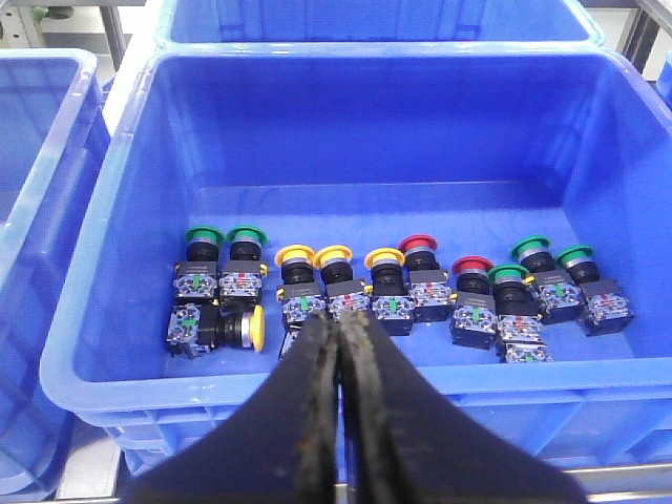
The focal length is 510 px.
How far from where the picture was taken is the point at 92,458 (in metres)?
0.36

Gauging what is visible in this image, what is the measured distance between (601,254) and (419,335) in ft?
0.63

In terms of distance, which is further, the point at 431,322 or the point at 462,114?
the point at 462,114

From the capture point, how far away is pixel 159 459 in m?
0.32

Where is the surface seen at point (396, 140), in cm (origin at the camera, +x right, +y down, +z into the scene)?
(6.2, -9.2, 53.3)

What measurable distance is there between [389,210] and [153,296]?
0.26m

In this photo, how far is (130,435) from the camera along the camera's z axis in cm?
29.0

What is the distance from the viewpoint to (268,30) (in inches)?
27.78

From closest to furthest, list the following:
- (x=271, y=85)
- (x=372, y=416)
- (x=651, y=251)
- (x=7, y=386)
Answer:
(x=372, y=416) → (x=7, y=386) → (x=651, y=251) → (x=271, y=85)

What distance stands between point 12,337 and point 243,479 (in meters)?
0.31

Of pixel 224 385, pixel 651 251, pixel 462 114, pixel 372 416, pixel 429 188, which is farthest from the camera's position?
pixel 429 188

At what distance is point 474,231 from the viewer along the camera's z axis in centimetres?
53.7

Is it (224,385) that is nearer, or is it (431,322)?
(224,385)

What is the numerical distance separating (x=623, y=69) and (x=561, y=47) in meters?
0.06

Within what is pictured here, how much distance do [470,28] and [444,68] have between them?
0.29 meters

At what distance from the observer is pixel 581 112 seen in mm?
510

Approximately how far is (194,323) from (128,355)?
83 mm

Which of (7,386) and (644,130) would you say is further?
(644,130)

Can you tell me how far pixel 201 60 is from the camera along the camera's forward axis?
451 millimetres

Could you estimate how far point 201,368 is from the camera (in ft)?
1.39

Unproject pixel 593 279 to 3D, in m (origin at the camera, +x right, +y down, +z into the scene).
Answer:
(0.232, 0.046, 0.468)

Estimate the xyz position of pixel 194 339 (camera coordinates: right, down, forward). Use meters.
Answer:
(-0.114, 0.089, 0.416)

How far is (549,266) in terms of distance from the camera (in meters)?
0.47
